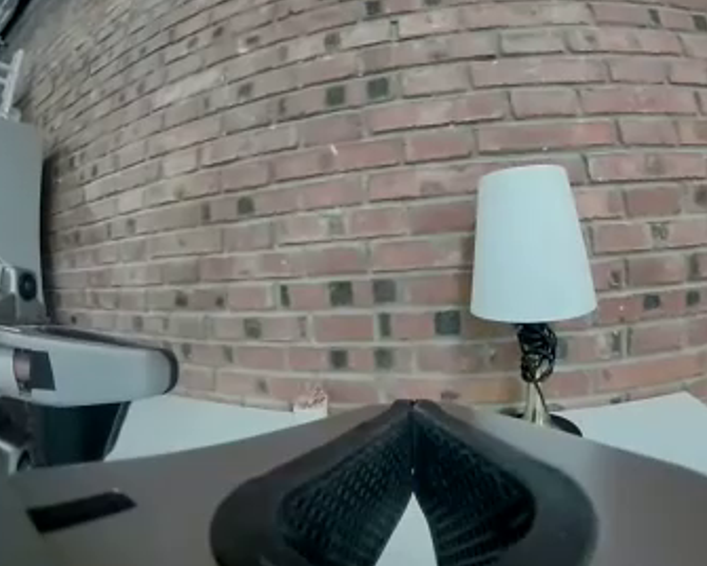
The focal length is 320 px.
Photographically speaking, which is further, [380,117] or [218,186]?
[218,186]

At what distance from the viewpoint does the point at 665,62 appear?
1.028 ft

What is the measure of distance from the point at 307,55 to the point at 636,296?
745 mm

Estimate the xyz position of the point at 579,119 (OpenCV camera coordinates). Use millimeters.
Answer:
(361, -263, 392)

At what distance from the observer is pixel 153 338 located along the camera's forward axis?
29.41 inches

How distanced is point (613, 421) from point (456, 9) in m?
0.765

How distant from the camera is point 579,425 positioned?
411 millimetres

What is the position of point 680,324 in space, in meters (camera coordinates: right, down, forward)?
(0.545, 0.090, 0.372)

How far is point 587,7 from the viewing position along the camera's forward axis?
1.139ft

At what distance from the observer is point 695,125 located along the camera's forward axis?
31.5cm

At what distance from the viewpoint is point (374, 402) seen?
56.8 centimetres

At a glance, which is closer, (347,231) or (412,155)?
(412,155)

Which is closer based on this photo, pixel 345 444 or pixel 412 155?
pixel 345 444

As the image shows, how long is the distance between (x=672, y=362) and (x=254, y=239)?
80.1 cm

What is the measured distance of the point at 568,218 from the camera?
0.978 ft

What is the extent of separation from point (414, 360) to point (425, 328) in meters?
0.059

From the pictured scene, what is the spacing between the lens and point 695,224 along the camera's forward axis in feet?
1.125

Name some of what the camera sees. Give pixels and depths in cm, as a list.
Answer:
- lamp (532, 250): 30.6 cm
